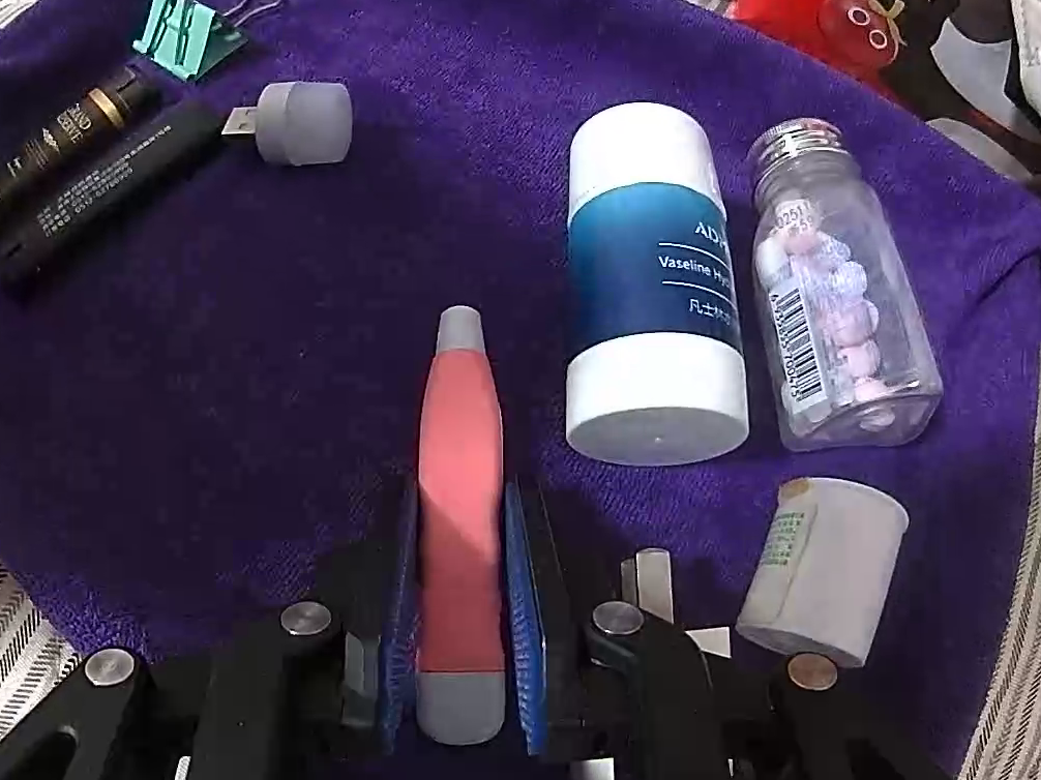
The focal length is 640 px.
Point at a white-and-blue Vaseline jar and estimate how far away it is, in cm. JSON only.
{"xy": [654, 292], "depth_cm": 11.2}
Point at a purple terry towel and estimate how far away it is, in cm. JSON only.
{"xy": [261, 353], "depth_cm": 14.4}
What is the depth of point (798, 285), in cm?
12.9
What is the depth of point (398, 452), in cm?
13.4
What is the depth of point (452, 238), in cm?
15.9
